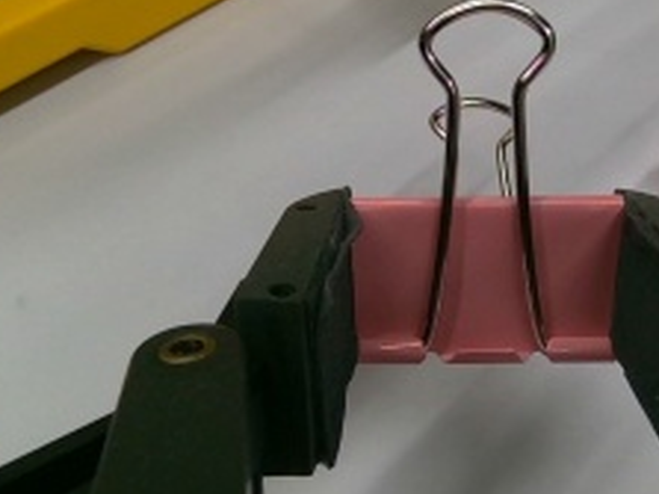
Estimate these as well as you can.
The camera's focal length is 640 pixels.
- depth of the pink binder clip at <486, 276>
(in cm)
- Somewhere near 8.9 centimeters.
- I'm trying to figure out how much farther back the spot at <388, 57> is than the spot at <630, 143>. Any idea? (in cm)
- About 3.1 centimeters.
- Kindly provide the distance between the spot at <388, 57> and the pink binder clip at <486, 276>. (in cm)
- That's roughly 11.6 centimeters.
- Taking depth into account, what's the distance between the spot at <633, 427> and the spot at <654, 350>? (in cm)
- About 6.2 centimeters.
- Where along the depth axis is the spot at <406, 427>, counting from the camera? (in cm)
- About 13.1 centimeters.
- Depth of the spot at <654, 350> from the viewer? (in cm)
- The depth is 7.0 centimeters.
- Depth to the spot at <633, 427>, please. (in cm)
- The depth is 12.1 centimeters.
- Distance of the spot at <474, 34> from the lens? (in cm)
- Around 18.8 centimeters.
